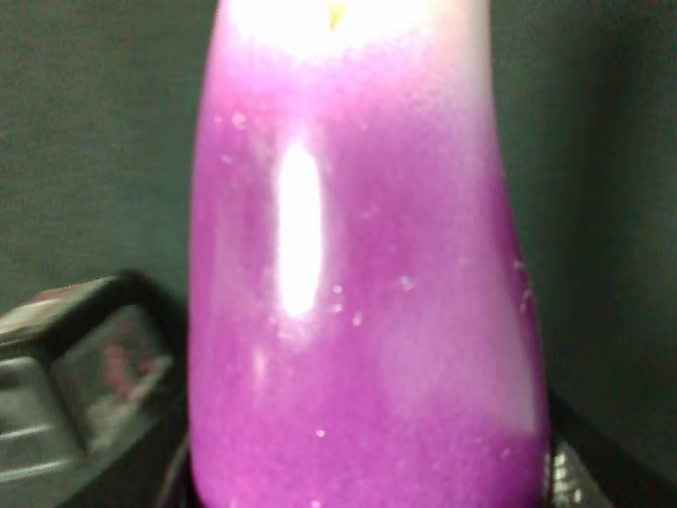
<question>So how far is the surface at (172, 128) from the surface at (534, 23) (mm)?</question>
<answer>133 millimetres</answer>
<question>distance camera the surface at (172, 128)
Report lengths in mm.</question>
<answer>238 millimetres</answer>
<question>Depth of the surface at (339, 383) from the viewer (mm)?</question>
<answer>72 millimetres</answer>
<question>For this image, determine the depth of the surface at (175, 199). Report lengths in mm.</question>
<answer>246 millimetres</answer>
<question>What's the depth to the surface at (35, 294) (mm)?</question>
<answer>259 millimetres</answer>
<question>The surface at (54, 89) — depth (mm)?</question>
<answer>237 millimetres</answer>
